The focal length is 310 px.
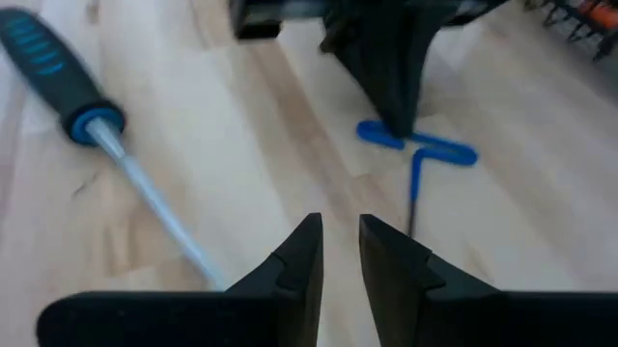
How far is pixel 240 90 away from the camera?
222 millimetres

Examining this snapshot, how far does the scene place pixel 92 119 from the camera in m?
0.167

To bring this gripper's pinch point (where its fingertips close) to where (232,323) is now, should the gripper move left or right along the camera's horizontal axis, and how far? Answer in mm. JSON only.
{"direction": "left", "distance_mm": 20}

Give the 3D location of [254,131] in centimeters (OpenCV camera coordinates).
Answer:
(-3.7, -2.8, 20.0)

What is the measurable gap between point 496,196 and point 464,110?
0.073 metres

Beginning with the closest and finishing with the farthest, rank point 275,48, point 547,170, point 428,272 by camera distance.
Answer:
1. point 428,272
2. point 547,170
3. point 275,48

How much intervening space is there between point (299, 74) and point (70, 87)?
14.3 cm

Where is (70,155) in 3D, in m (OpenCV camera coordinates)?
(-0.141, -0.012, 0.180)

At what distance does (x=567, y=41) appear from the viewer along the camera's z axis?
0.953 ft

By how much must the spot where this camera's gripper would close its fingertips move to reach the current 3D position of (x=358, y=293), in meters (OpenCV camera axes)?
(0.012, 0.038, 0.039)

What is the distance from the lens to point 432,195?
7.20 inches

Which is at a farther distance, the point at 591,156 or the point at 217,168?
the point at 591,156

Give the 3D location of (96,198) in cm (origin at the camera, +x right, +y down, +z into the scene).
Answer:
(-11.6, 1.2, 16.6)

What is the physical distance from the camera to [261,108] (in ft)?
0.697

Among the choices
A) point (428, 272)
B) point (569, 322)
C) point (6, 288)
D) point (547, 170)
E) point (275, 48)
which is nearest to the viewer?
point (569, 322)

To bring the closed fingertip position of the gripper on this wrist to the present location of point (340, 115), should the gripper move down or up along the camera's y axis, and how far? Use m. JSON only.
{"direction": "up", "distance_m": 0.060}

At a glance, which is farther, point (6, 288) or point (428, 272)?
point (6, 288)

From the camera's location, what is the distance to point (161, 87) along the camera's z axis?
0.217m

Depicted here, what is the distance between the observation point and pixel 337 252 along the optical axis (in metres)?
0.159

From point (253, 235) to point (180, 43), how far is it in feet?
0.582

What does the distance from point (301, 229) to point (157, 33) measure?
24.3 centimetres

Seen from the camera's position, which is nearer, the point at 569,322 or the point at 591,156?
the point at 569,322

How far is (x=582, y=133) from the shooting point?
0.729 feet

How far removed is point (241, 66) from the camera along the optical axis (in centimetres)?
23.6

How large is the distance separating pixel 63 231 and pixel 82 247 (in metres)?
0.015

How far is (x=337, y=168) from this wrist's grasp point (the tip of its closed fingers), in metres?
0.083

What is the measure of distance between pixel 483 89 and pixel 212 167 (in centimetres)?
21.1
